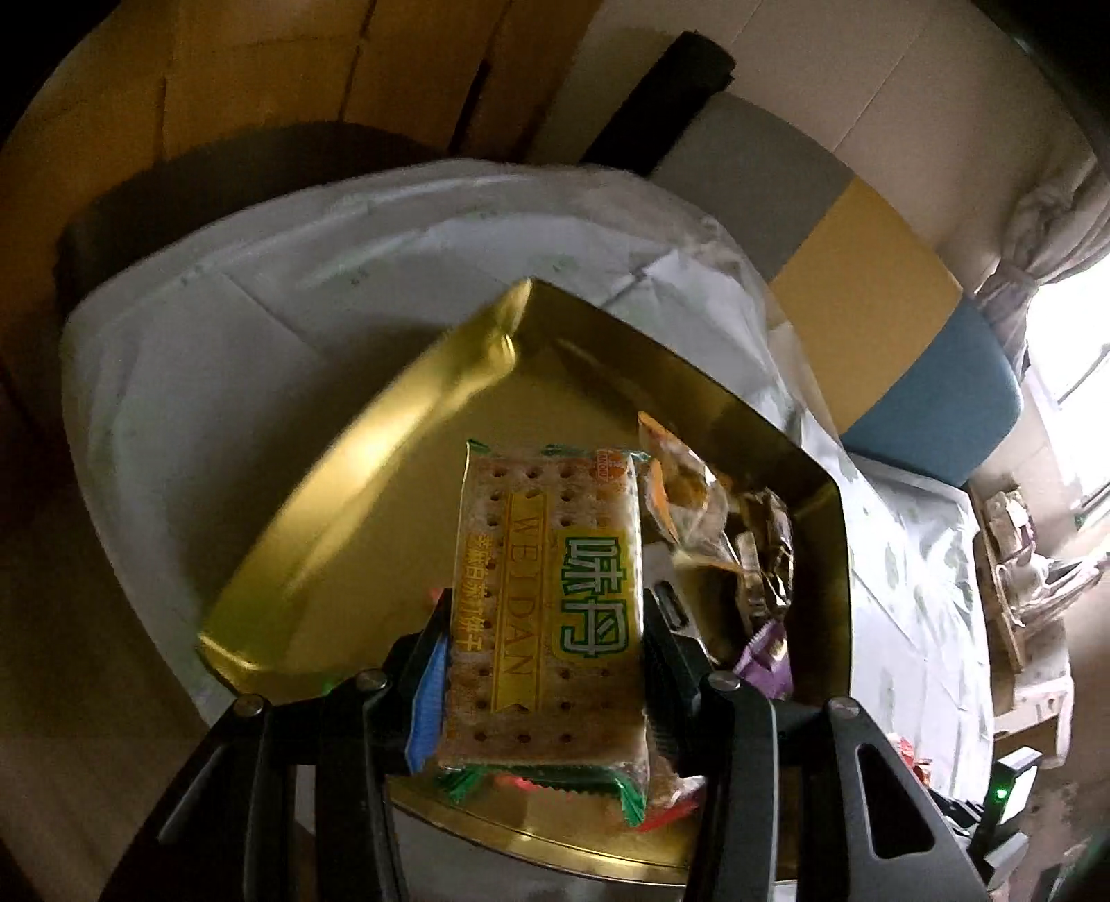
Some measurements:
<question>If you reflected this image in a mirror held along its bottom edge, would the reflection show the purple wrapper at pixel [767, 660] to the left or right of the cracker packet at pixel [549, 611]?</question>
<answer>right</answer>
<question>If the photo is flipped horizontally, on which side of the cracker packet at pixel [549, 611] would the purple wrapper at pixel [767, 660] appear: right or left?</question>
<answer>left</answer>
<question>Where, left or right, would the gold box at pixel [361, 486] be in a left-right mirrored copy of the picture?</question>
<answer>right</answer>
